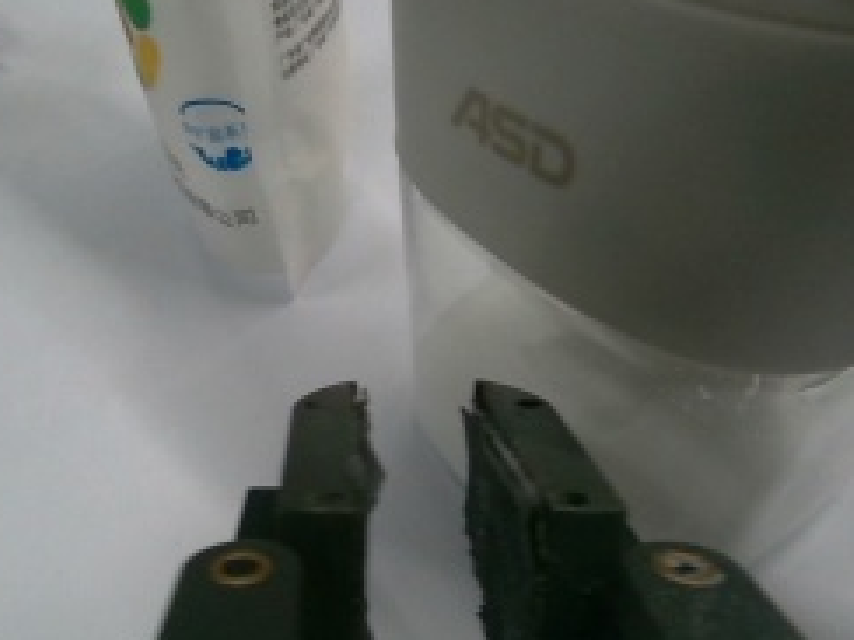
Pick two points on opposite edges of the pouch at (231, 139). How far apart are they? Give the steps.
Physical span: about 4.2 cm
Edges: (159, 139), (344, 139)
Span in pixels = 344 - 159 = 185 px
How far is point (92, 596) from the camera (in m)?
0.147
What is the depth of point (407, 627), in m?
0.137
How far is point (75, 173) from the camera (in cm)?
23.3
